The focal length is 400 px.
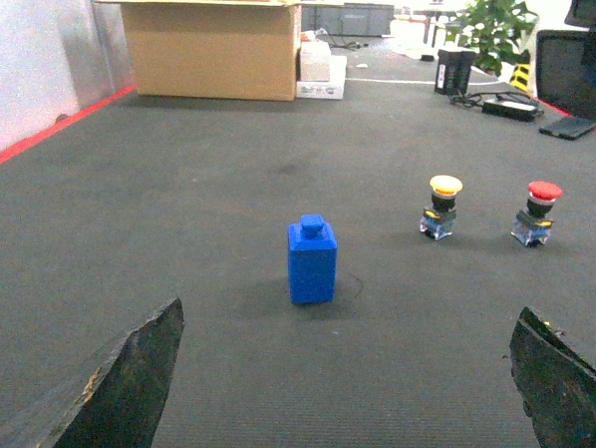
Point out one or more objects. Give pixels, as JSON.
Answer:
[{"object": "cardboard box", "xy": [213, 44]}]

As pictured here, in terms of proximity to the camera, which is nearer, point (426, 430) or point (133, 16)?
point (426, 430)

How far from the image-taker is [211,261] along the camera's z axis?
0.486m

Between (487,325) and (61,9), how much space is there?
114.1 centimetres

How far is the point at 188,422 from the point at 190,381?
0.037m

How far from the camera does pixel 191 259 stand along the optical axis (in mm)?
489

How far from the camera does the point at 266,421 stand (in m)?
0.311

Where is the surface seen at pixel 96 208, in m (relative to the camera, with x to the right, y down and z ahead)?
(-0.299, -0.024, 0.609)

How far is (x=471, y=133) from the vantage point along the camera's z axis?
0.944 m

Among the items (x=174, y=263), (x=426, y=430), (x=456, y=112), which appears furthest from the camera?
(x=456, y=112)

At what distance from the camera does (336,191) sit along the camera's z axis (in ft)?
2.165

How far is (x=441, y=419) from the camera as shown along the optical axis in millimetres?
309

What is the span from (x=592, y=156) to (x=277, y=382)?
852 mm

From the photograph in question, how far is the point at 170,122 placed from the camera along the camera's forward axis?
3.221 ft

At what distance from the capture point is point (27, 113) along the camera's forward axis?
0.889m

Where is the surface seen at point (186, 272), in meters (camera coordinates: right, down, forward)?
(-0.127, 0.056, 0.466)

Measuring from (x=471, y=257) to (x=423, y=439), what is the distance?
0.847ft

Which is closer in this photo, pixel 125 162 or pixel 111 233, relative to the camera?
pixel 111 233
